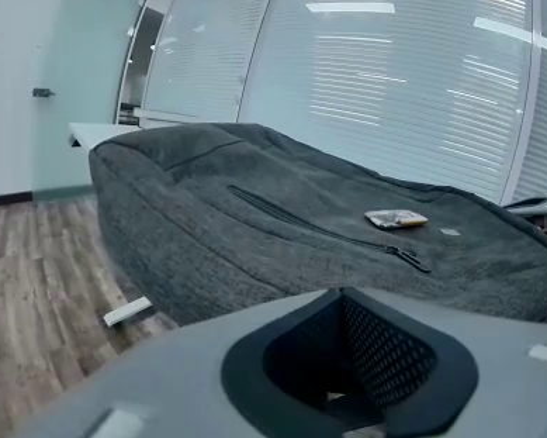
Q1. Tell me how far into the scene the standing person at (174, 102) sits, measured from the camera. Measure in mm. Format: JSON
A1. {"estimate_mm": null}

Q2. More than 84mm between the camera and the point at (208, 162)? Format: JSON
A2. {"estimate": true}

